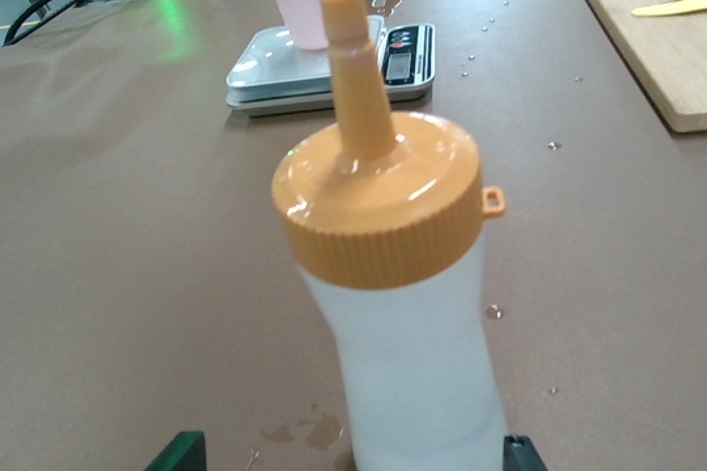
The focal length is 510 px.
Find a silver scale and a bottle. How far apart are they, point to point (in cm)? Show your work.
Silver scale: at (276, 76), depth: about 47.0 cm
Bottle: at (384, 206), depth: about 10.8 cm
Gap across the image: about 19.2 cm
Depth gap = 47.0 - 10.8 = 36.2 cm
Straight-line distance = sqrt(gap across the image^2 + depth gap^2) = sqrt(19.2^2 + 36.2^2) = 41.0 cm
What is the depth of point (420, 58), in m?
0.490
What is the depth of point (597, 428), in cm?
23.0
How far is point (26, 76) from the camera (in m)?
0.679
